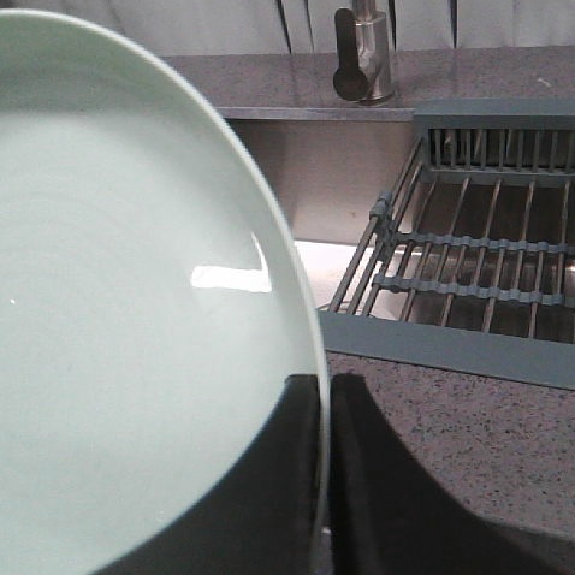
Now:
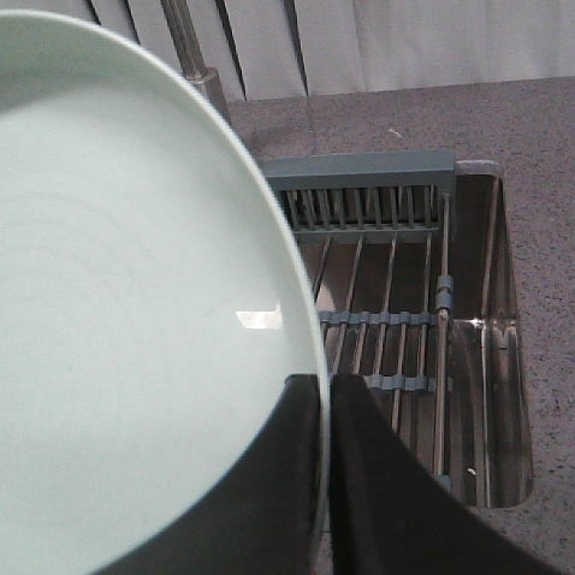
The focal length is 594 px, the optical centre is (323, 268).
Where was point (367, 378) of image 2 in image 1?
[505, 292]
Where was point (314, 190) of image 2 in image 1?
[458, 130]
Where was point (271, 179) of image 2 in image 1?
[422, 117]
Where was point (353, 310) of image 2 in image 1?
[492, 238]
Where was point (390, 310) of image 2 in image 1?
[528, 240]
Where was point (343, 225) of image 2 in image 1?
[483, 166]
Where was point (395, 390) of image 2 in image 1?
[532, 303]
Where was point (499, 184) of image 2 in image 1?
out of view
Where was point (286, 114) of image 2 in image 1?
[435, 64]
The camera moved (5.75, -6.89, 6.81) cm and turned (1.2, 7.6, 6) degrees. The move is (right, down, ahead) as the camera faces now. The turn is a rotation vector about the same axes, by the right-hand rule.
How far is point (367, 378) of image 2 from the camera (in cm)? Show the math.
In image 1: (505, 292)
Lens distortion: small
Without the rotation = (505, 292) rotated by (-1.2, -7.6, -6) degrees = (424, 289)
Parallax in y = 289 - 378 = -89 px
Pixels from centre = 289 - 268 = 21 px
Depth = (focal length * move down - pixels from centre * move ahead) / parallax = (594 * (-6.89) - 21 * 6.81) / (-89) = (-4092.66 - 143.01) / (-89) = -4235.67 / (-89) = 47.6 cm
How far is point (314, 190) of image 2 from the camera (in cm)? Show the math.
In image 1: (458, 130)
Lens distortion: small
Without the rotation = (458, 130) rotated by (-1.2, -7.6, -6) degrees = (363, 137)
Parallax in y = 137 - 190 = -53 px
Pixels from centre = 137 - 268 = -131 px
Depth = (focal length * move down - pixels from centre * move ahead) / parallax = (594 * (-6.89) - (-131) * 6.81) / (-53) = (-4092.66 - (-892.11)) / (-53) = -3200.55 / (-53) = 60.4 cm
